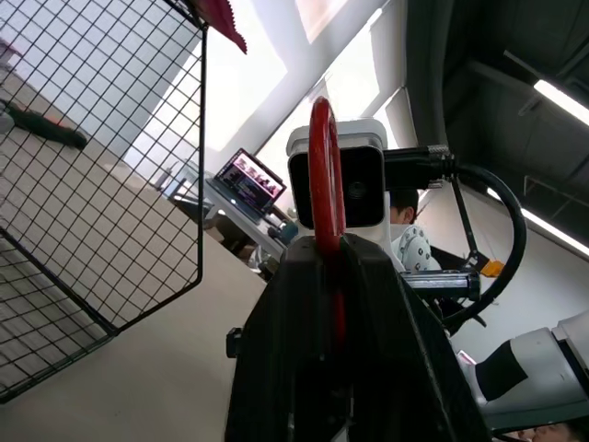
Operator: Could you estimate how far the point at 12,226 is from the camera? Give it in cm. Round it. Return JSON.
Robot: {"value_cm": 27}
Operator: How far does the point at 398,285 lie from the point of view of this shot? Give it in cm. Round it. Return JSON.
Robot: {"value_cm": 7}
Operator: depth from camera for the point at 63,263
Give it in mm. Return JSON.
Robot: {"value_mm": 271}
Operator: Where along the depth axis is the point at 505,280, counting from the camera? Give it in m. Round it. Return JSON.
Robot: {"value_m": 0.18}
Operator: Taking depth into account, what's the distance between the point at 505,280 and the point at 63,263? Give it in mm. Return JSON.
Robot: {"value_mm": 294}
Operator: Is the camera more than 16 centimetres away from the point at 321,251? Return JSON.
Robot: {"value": false}
